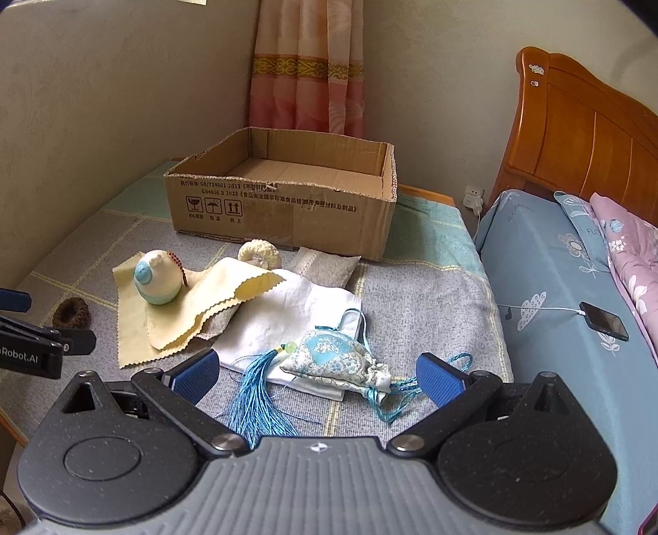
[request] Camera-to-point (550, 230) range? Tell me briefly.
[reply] Point (550, 230) appears at a camera distance of 0.730m.
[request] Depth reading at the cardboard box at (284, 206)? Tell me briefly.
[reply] The depth of the cardboard box at (284, 206) is 0.298m.
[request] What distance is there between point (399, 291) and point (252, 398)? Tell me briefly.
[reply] Measured point to point, point (399, 291) and point (252, 398) are 0.173m apart.
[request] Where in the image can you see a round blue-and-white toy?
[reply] (157, 278)
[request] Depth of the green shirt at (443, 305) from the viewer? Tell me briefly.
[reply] I don't see any green shirt in this image.
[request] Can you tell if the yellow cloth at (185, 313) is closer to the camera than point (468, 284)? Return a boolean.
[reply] True
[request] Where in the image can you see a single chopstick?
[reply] I don't see a single chopstick.
